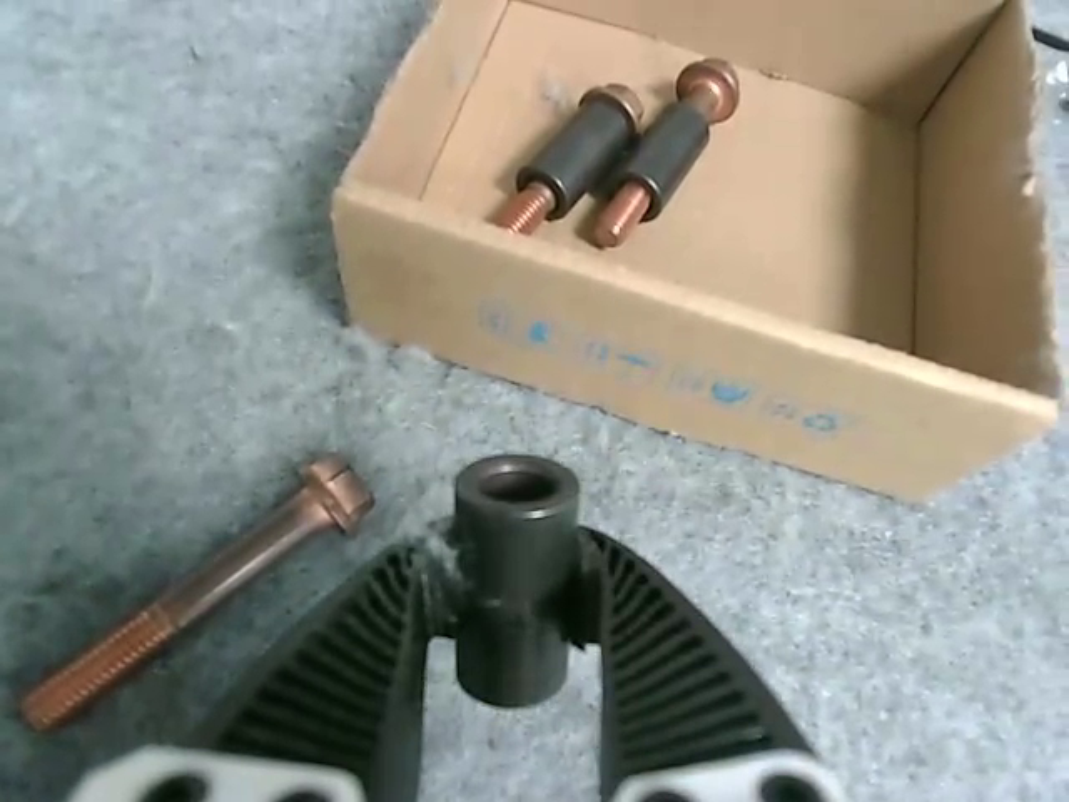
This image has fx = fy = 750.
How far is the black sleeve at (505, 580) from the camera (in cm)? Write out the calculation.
True size: about 1.7 cm
Edge pixels: (465, 583), (579, 577)
Size in pixels = sqrt((579 - 465)^2 + (583 - 577)^2) = 114 px
Distance = focal length * true size / size in pixels = 750 * 1.7 / 114 = 11.2 cm
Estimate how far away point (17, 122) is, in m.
0.204
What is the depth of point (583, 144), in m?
0.211
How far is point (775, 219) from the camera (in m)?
0.233
